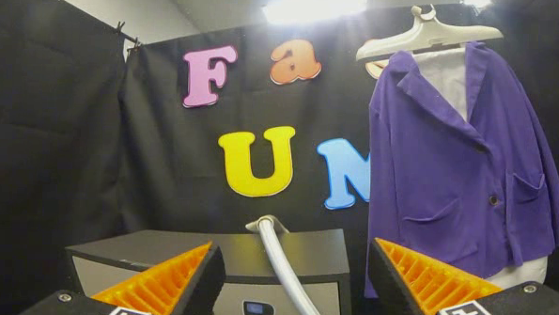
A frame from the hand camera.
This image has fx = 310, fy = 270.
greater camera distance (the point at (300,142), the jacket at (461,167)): point at (300,142)
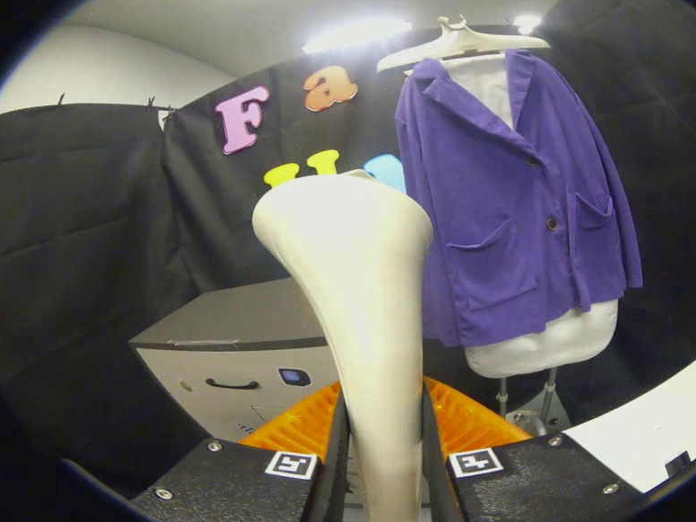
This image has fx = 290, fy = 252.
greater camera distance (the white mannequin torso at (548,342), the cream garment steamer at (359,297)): white mannequin torso
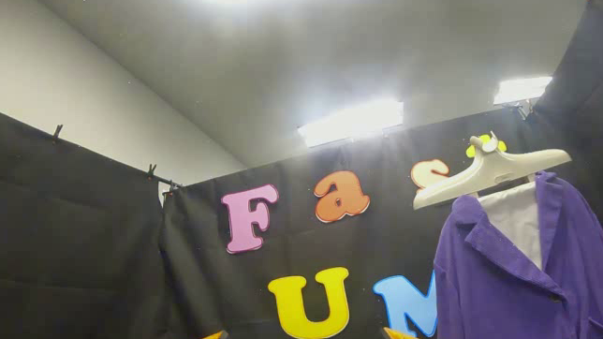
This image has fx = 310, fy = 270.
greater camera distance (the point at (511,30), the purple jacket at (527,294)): point at (511,30)
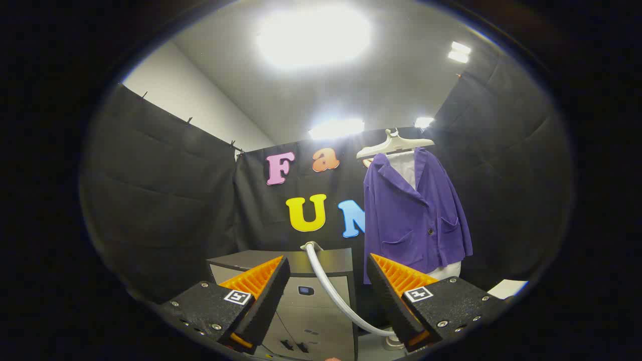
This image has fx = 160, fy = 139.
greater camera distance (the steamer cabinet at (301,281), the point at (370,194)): point at (370,194)
